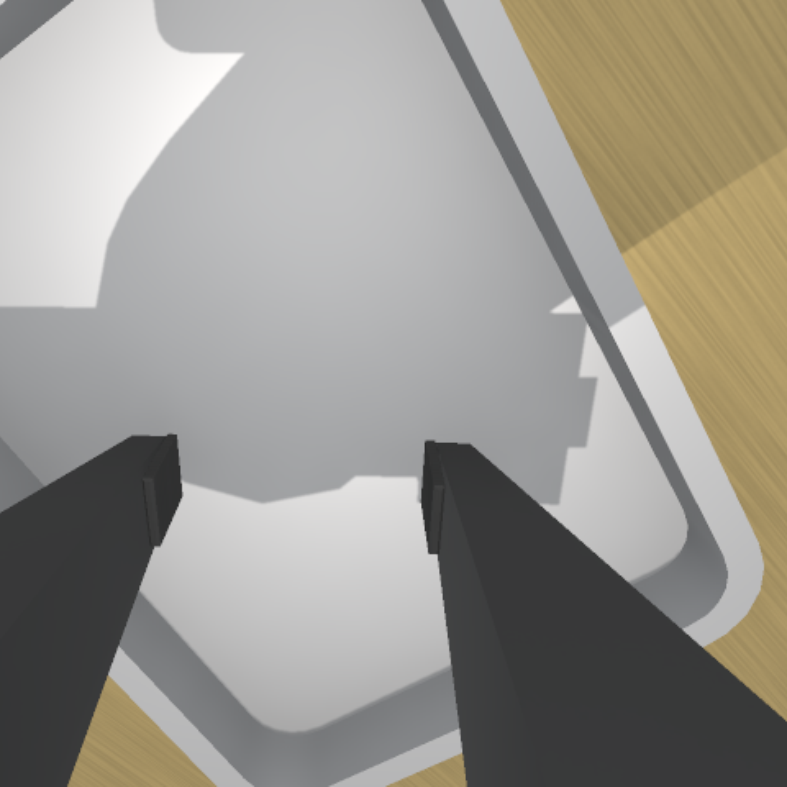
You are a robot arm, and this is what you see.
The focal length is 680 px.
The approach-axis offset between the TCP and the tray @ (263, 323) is 0.7 cm.
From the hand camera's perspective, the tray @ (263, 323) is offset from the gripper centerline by 2.7 cm up.
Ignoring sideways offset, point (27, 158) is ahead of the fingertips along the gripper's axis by 0.7 cm.
